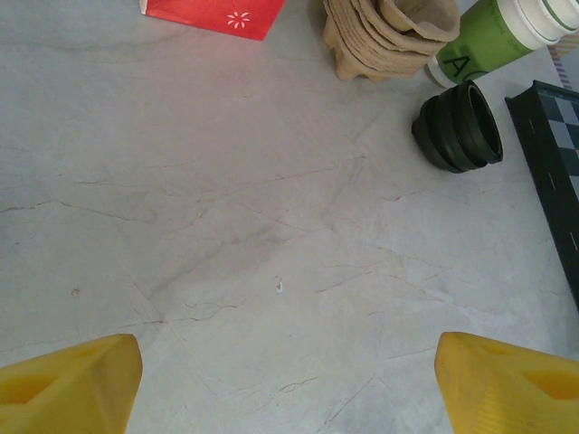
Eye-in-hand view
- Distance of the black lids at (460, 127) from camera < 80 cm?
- Yes
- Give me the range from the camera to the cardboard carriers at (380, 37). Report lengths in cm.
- About 30.1 cm
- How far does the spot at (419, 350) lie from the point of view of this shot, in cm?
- About 30.9 cm
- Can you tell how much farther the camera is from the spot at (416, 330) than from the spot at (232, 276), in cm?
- About 5.6 cm
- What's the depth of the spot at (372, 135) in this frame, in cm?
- About 36.6 cm
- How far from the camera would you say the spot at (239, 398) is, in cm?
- About 23.5 cm
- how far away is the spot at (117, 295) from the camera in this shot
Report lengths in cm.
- About 22.3 cm
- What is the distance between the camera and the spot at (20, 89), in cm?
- About 23.5 cm
